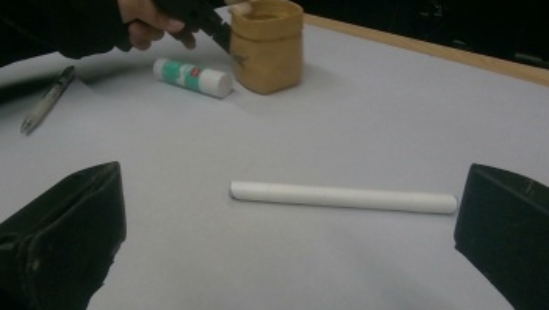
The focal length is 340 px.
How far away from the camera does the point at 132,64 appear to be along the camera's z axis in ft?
1.423

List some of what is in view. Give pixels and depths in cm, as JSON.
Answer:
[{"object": "stick", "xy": [341, 198], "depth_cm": 22.2}]

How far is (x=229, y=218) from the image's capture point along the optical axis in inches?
8.72

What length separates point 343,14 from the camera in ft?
5.164

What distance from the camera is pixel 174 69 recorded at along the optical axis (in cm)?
36.4

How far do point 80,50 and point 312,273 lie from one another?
1.047 ft

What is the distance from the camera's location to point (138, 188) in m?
0.245

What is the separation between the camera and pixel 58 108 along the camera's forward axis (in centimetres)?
34.5

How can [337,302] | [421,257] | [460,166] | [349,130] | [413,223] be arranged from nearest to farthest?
1. [337,302]
2. [421,257]
3. [413,223]
4. [460,166]
5. [349,130]

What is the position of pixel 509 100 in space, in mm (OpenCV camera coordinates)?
(221, -51, 333)

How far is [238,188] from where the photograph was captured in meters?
0.228

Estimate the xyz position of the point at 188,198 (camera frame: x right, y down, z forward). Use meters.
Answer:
(-0.061, 0.031, 0.237)

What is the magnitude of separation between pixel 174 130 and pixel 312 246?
0.172 m

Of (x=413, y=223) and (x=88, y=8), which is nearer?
(x=413, y=223)

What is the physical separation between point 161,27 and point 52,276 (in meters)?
0.343

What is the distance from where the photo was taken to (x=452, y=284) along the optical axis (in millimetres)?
182

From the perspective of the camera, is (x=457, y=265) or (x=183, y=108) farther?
(x=183, y=108)

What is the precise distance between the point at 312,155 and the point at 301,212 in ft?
0.203
